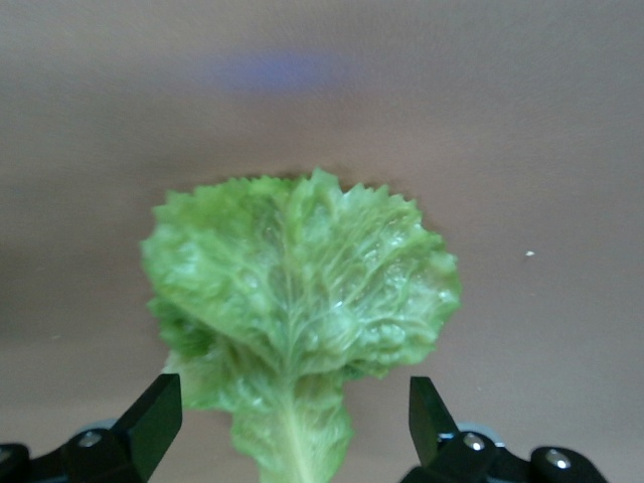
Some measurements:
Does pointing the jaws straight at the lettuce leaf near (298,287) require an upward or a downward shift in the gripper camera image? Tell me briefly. Looks like up.
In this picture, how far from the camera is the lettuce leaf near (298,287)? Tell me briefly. Somewhere near 136 millimeters.
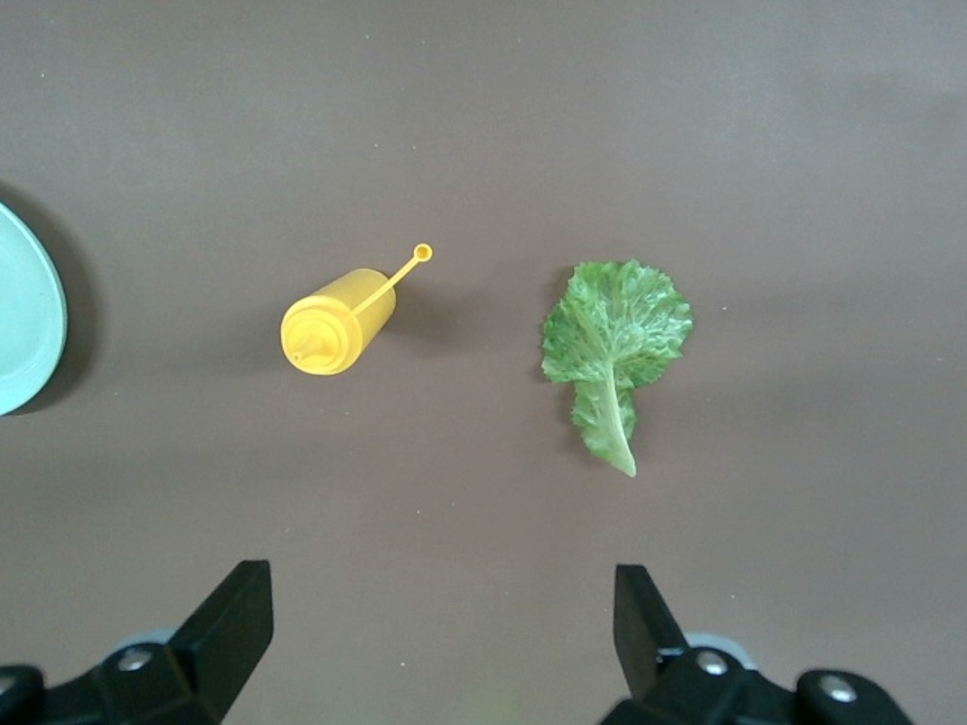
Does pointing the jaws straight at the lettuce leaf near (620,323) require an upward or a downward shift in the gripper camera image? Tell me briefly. Looks like up.
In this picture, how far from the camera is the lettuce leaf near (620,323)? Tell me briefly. Somewhere near 460 millimeters.
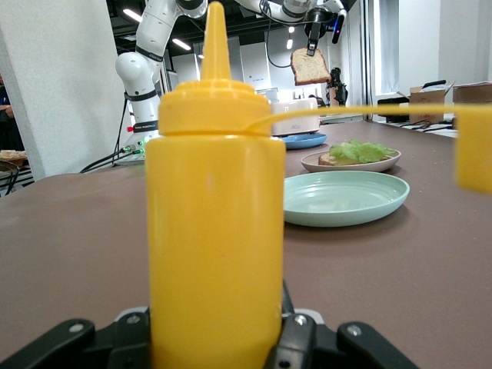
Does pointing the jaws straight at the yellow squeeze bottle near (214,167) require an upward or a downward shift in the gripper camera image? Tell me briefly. Looks like up.
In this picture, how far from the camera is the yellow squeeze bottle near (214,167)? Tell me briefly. Somewhere near 88 millimeters.
